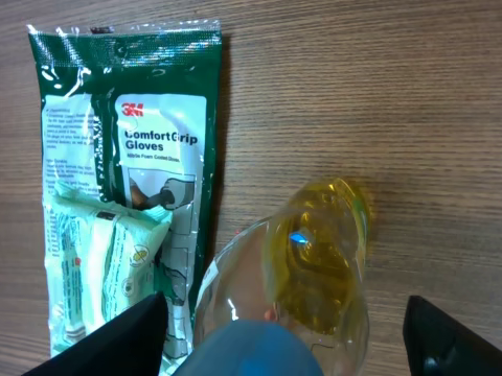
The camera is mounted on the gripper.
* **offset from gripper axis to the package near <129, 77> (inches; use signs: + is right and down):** [-4.0, -1.8]
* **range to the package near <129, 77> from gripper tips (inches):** 7.4
